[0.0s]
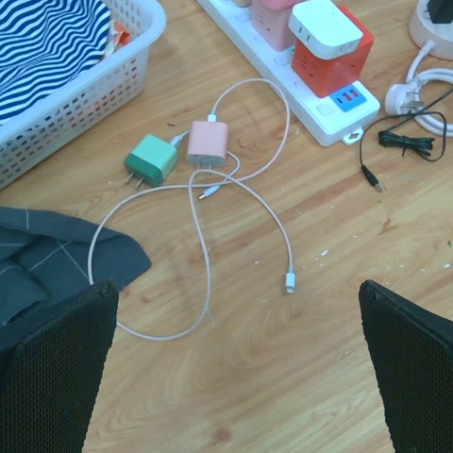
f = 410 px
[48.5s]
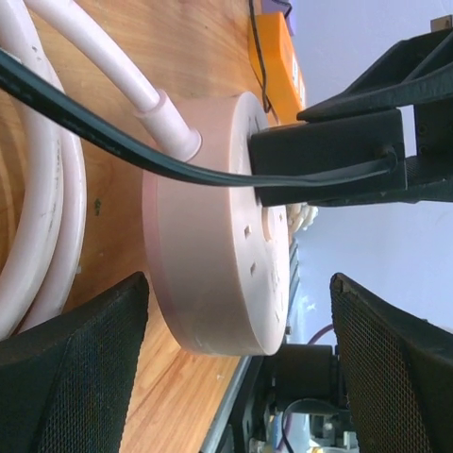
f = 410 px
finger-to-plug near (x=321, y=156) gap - 0.05 meters
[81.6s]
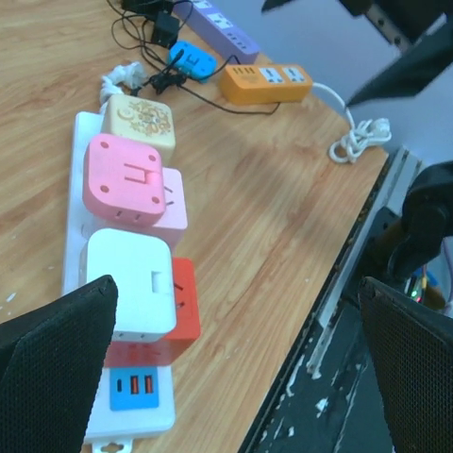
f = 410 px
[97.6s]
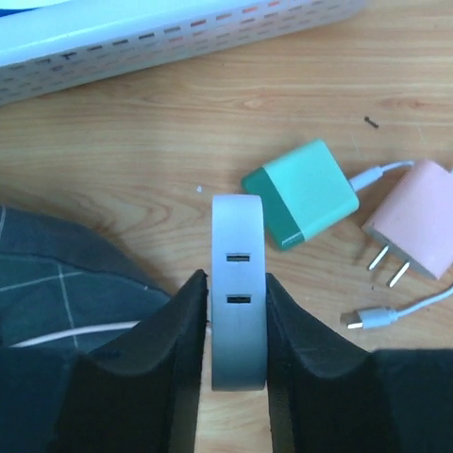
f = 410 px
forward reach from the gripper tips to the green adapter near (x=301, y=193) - 0.05 meters
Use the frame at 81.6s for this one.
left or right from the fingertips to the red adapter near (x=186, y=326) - left
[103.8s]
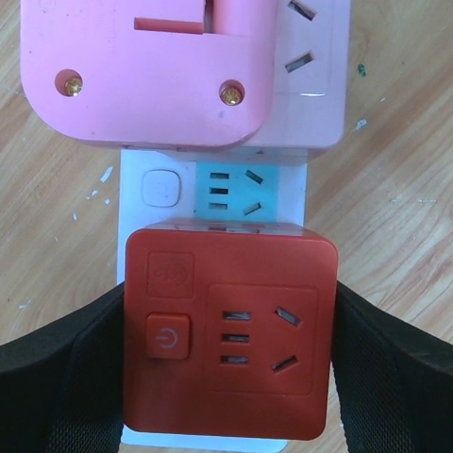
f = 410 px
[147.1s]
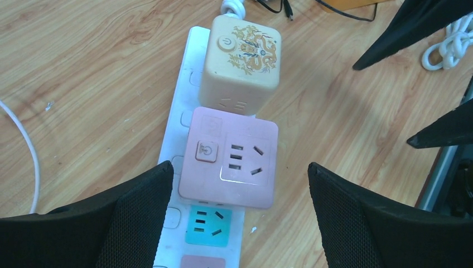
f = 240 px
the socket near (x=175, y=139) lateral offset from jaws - left by 0.06 meters
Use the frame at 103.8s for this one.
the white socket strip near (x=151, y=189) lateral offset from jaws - left by 0.04 meters
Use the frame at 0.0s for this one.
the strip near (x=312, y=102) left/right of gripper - right
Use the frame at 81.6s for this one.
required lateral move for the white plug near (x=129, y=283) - left
